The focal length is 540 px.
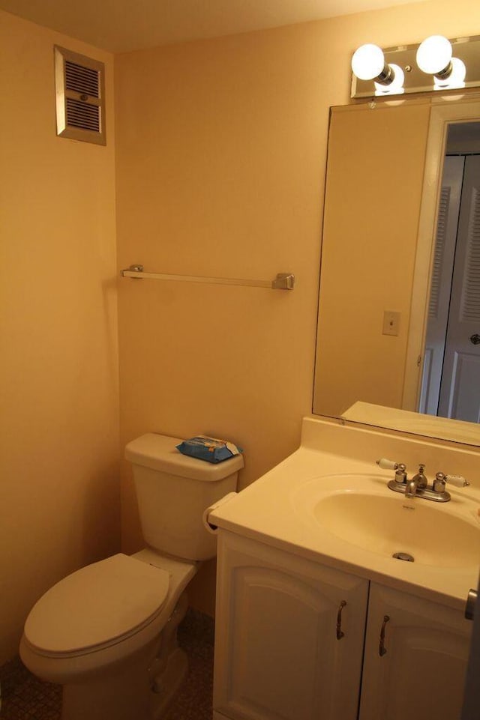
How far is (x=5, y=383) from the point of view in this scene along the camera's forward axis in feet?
5.83

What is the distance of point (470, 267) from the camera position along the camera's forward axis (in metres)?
1.49

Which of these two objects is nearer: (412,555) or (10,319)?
(412,555)

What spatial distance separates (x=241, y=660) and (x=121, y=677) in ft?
1.52

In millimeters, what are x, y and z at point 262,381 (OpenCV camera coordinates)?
(76, 75, 1855)

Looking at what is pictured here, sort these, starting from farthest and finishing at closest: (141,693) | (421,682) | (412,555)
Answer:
(141,693) → (412,555) → (421,682)

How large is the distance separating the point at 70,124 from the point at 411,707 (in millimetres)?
1959

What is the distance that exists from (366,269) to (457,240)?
263mm

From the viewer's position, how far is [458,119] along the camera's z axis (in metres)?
1.43

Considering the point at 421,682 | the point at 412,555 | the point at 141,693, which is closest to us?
the point at 421,682

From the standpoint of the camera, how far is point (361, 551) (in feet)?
3.89

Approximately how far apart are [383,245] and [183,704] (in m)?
1.65

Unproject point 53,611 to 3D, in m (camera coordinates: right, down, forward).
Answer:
(-0.54, 0.73, 1.56)

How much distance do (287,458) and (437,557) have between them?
1.67 ft

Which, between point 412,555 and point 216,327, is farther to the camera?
point 216,327

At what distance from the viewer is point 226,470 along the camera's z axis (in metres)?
1.81

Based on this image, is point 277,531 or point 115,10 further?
point 115,10

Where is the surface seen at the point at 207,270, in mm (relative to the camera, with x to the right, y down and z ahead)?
(-116, -320, 1908)

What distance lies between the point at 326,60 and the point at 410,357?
905 mm

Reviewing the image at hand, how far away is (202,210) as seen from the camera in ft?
6.18

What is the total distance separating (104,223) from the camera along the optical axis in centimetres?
206

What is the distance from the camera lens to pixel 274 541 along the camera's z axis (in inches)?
48.8

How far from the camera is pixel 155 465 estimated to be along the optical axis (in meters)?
1.87
